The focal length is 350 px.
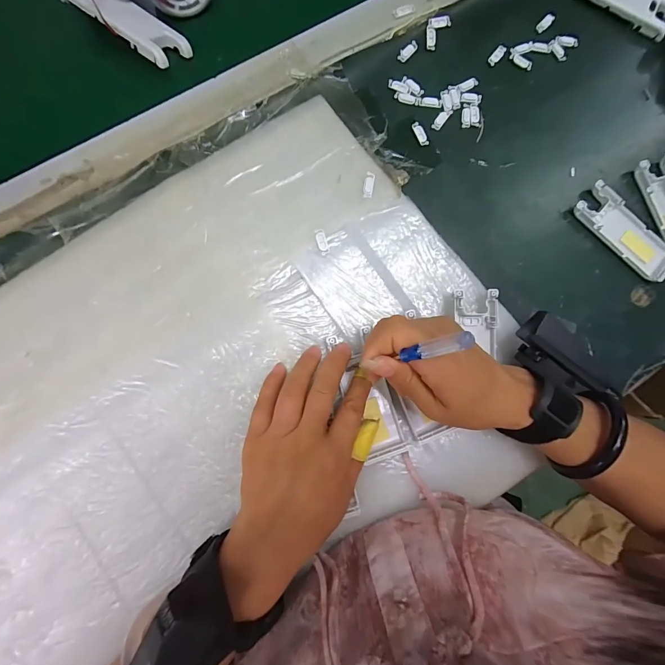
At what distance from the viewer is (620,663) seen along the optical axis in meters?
0.164

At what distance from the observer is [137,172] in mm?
301

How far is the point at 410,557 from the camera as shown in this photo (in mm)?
247

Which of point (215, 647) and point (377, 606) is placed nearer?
point (215, 647)

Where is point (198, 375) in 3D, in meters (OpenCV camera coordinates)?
(-0.110, 0.034, 0.299)

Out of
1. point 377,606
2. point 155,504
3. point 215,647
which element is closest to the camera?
point 215,647

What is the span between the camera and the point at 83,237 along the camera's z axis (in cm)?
29.7

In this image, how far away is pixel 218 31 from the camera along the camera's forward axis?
31.9 cm

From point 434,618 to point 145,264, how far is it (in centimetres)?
32.6

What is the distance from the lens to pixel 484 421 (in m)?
0.245

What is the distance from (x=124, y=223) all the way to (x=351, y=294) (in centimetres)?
19.8

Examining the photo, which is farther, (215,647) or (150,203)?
(150,203)

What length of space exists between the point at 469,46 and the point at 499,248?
20.5 centimetres

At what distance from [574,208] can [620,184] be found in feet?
0.217

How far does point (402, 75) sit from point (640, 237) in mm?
279

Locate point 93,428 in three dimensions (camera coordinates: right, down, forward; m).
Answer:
(-0.189, 0.075, 0.294)

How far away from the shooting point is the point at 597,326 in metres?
0.319

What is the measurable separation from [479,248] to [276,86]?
0.785ft

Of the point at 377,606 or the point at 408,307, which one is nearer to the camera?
the point at 377,606

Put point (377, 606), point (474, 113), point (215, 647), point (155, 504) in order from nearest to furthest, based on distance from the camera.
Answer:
point (215, 647)
point (377, 606)
point (155, 504)
point (474, 113)

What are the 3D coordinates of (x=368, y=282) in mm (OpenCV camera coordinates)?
(33, -45, 304)

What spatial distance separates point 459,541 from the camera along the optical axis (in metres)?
0.239

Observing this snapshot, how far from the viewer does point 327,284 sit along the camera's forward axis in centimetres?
30.1
